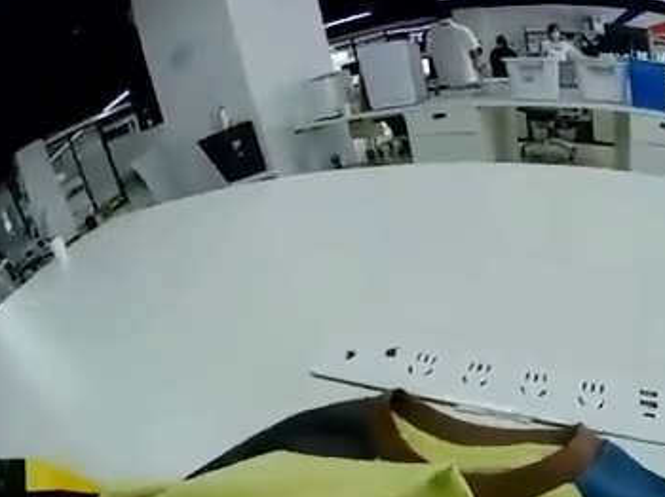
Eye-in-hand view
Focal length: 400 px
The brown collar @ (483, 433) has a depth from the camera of 211 millimeters.
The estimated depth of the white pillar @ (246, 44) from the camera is 2353 millimeters.
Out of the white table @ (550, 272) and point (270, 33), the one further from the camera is point (270, 33).
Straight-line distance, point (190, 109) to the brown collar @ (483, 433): 2980 millimeters.
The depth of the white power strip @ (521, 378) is 247 millimeters.
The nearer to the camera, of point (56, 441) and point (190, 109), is point (56, 441).
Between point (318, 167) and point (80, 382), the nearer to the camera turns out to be point (80, 382).
